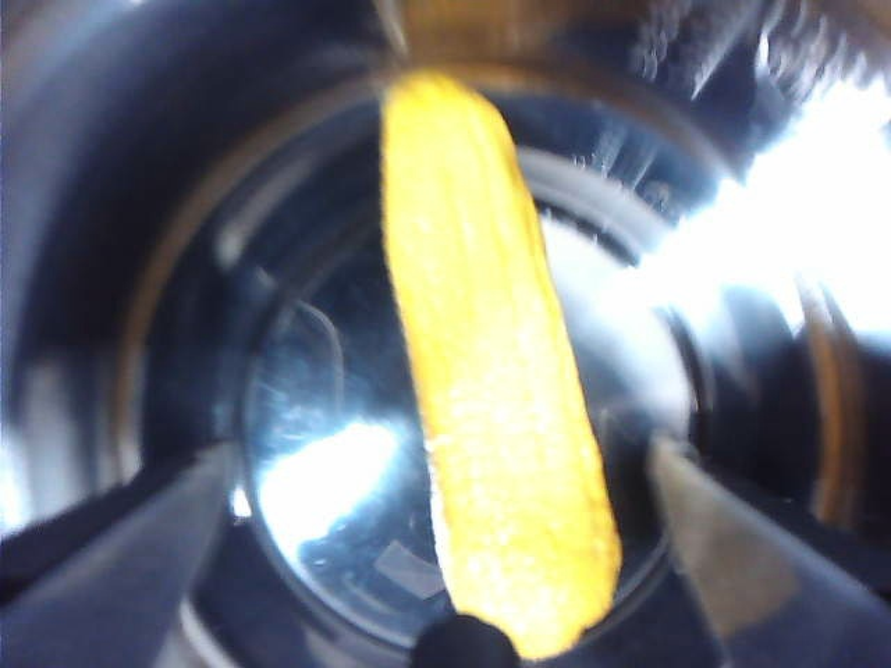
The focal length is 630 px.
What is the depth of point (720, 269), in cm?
15.5
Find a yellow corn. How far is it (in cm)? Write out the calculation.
Location: (526, 542)
Edges: (414, 379), (569, 345)
Apparent span = √((569 - 414)² + (379 - 345)²) = 159 px
Real span ≈ 3.4 cm
Distance = focal length × real span / apparent span = 630 × 3.4 / 159 = 13.5 cm
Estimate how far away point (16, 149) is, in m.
0.12
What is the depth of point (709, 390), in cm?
16.5
